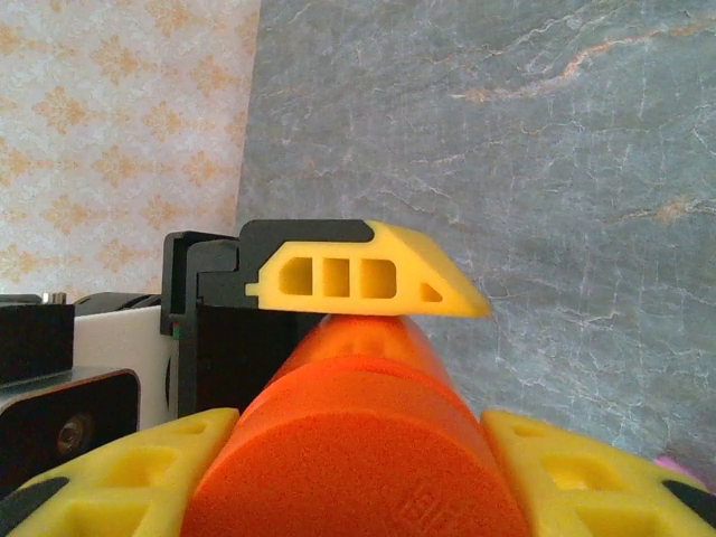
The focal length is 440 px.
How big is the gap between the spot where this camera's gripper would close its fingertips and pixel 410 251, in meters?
0.05

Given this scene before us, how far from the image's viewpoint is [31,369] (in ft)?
0.31

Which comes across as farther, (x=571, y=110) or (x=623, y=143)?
(x=571, y=110)

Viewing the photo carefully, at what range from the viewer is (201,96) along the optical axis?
650 mm

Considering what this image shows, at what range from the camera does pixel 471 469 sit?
57mm

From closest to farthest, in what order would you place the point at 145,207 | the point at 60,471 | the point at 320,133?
the point at 60,471 → the point at 320,133 → the point at 145,207

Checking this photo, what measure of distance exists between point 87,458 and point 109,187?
2.166ft

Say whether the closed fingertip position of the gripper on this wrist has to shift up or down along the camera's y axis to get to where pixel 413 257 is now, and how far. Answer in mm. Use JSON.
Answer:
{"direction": "up", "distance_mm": 37}

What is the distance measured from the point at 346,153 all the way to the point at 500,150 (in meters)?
0.19

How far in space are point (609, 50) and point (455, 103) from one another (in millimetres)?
118

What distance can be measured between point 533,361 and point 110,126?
60.4 centimetres

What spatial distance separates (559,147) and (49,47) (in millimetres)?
583

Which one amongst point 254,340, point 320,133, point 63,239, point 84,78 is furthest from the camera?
point 63,239

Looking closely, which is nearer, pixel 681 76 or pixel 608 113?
pixel 681 76

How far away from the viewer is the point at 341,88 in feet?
1.53

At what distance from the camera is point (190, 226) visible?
73.2 cm

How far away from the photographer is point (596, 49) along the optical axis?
10.87 inches

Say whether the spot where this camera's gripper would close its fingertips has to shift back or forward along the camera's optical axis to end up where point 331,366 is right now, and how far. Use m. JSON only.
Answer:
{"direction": "back", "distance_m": 0.019}

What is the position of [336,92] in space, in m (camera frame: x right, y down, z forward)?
(-0.029, -0.188, 0.475)

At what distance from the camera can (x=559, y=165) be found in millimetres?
302

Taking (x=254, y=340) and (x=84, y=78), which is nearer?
(x=254, y=340)

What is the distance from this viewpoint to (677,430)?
265 mm

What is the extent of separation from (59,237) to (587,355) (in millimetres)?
673

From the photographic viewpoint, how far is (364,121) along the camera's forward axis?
1.464 ft

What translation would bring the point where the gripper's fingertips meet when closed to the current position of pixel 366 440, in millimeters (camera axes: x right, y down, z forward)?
(0, -12, -36)

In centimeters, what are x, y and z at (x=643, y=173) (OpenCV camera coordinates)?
(17.1, -5.5, 26.4)

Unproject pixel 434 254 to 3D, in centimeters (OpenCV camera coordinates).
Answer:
(2.1, -0.3, 12.5)
